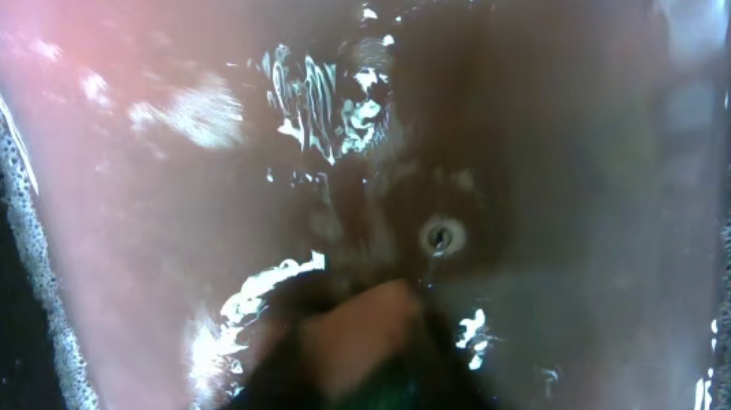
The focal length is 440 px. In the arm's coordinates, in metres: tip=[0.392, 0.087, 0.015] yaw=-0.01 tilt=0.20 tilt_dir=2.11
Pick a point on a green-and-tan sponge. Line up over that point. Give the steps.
Green-and-tan sponge: pixel (351, 338)
Going straight down, the gripper lands at: (352, 333)
Offset right in the picture ≈ 0.000 m
Offset up in the picture ≈ 0.000 m
Picture right, in the arm's axes = (cos(yaw), sin(yaw)) = (cos(-0.01), sin(-0.01)) = (1.000, -0.010)
Picture up, in the arm's axes = (-sin(yaw), cos(yaw)) = (0.010, 1.000)
Move = offset right × picture right + offset up × picture up = 0.000 × (1.000, -0.010) + 0.000 × (0.010, 1.000) = (0.000, 0.000) m
New position = tip + move = (0.392, 0.087) + (0.000, 0.000) = (0.392, 0.087) m
Length of the move = √(0.000² + 0.000²) = 0.000 m
Lined up to begin with (within 0.02 m)? 0.000 < 0.02, so yes
